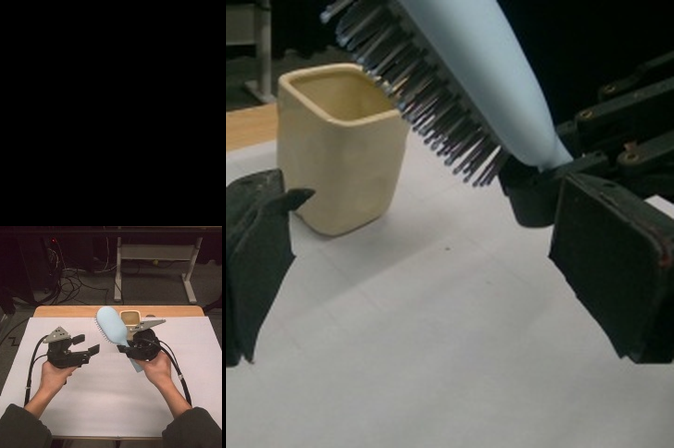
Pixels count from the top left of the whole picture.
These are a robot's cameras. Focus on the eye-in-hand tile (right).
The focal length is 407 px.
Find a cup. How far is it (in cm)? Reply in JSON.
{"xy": [344, 157], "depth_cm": 27.4}
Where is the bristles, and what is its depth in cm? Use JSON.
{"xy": [426, 88], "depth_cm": 14.3}
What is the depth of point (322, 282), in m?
0.299
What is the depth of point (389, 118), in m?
0.280
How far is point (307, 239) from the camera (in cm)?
32.7
